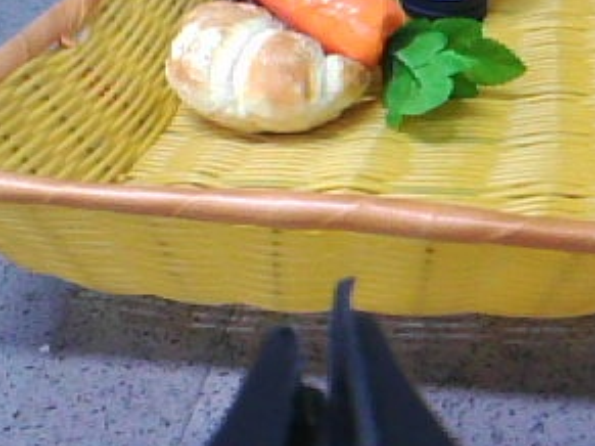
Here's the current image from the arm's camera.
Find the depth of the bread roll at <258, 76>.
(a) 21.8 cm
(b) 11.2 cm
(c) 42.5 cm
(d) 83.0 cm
c
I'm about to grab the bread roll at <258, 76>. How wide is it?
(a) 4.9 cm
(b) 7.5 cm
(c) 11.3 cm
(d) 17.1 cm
a
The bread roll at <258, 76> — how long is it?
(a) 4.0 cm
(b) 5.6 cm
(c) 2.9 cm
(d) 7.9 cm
d
